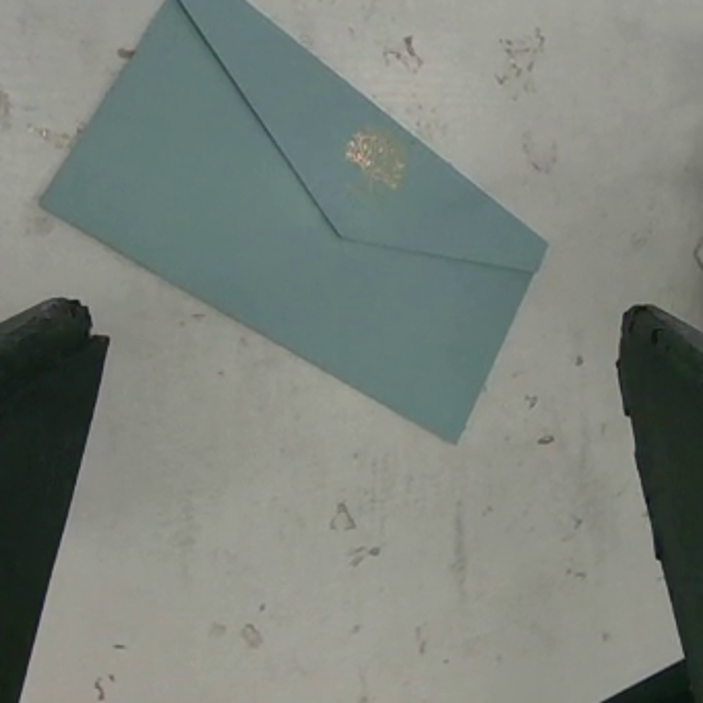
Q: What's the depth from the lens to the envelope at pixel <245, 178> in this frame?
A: around 36 cm
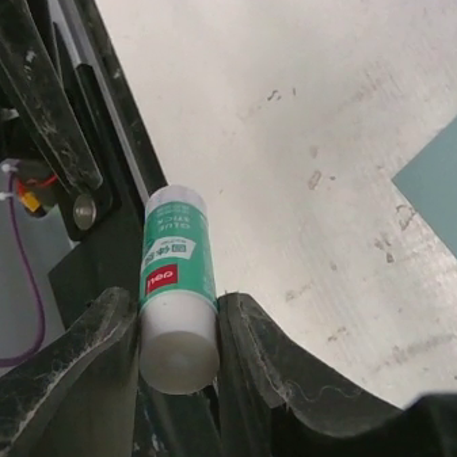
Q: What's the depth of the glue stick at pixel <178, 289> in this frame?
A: around 13 cm
